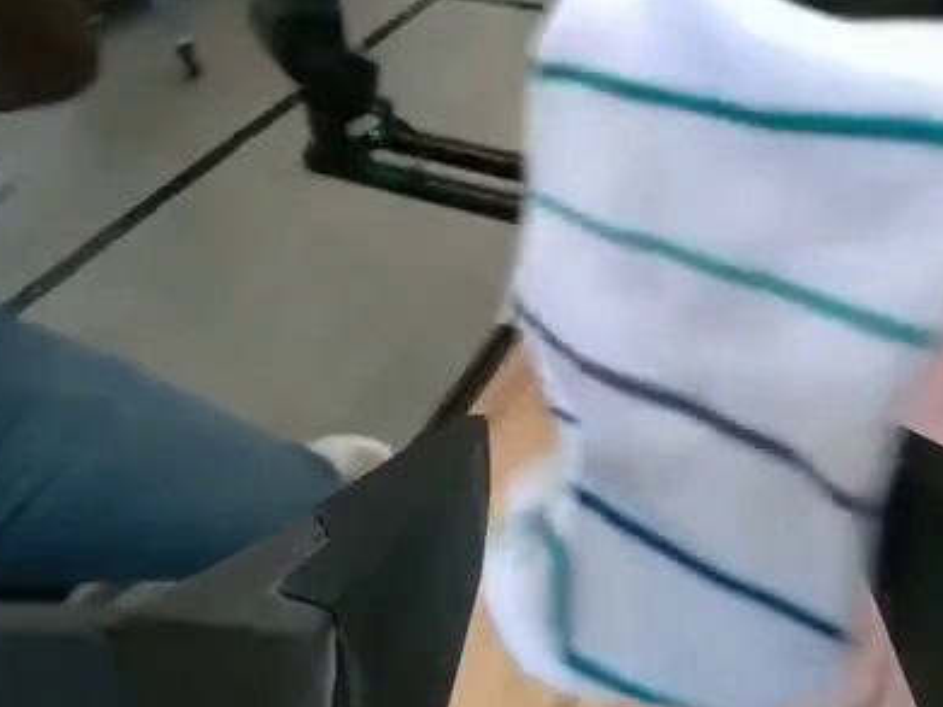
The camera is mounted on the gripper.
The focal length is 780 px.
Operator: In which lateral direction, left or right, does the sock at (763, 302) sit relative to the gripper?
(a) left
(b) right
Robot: (b)
